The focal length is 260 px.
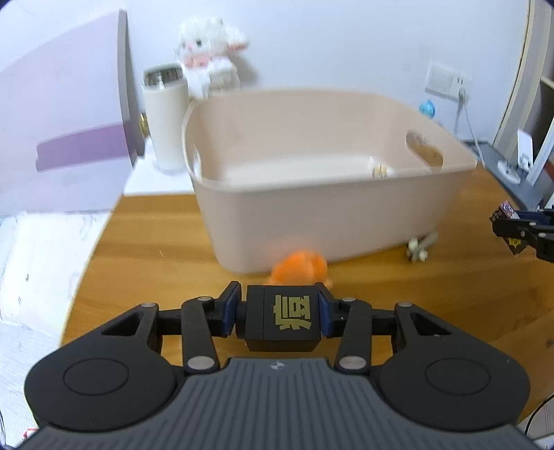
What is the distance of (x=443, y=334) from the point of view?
7.0cm

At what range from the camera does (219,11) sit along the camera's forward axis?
42.3 centimetres

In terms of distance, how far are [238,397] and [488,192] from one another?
1.831 feet

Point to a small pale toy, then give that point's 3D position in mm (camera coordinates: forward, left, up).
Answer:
(420, 245), at (267, -166, -24)

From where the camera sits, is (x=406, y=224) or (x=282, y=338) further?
(x=406, y=224)

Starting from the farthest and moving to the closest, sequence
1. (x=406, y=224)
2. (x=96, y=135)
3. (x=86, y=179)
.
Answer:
1. (x=86, y=179)
2. (x=96, y=135)
3. (x=406, y=224)

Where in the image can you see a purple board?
(69, 138)

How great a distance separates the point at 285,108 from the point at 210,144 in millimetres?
110

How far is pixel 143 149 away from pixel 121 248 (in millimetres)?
458

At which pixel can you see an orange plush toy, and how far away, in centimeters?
(299, 268), 20.9 centimeters

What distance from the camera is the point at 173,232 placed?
0.284m

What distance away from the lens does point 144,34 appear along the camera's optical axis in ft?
1.411

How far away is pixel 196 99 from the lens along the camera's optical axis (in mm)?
406

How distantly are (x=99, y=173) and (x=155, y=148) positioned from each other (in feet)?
1.265

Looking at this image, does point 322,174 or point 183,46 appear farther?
point 183,46

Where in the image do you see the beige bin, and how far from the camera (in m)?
[311, 221], 0.189 m

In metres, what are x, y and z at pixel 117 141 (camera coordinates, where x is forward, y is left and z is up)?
(0.527, 0.398, 0.209)

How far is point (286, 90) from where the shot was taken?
302 mm

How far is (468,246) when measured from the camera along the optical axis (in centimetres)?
28.5

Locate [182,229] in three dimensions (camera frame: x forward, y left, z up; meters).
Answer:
(0.288, 0.110, -0.005)

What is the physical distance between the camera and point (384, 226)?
22.2cm

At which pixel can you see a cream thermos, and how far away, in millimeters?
(165, 117), 300 millimeters

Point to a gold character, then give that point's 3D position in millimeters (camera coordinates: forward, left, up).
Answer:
(282, 318), at (116, -2, -44)
